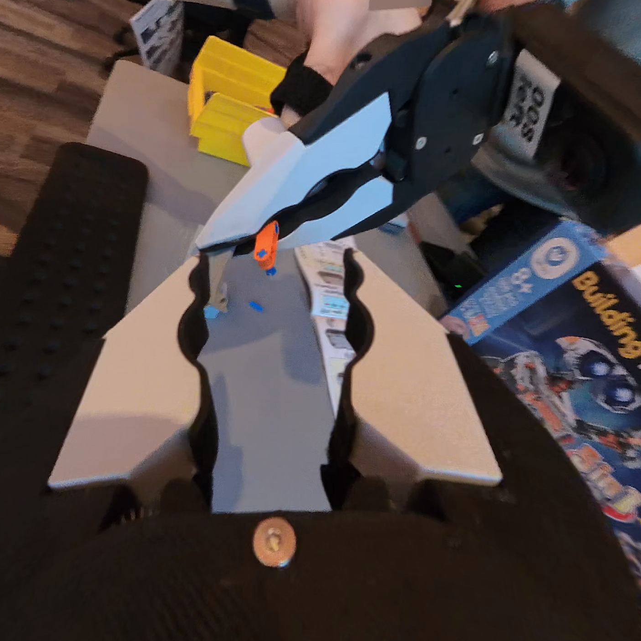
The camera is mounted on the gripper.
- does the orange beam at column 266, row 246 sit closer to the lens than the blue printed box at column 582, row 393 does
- Yes.
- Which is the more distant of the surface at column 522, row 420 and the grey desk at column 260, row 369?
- The grey desk at column 260, row 369.
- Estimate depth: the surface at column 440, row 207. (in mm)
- 897 millimetres.
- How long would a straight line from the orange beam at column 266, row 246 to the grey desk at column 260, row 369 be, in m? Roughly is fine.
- 0.24 metres.
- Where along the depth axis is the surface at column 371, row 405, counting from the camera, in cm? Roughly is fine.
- 8 centimetres.
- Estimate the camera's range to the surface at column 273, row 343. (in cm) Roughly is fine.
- 41 centimetres.
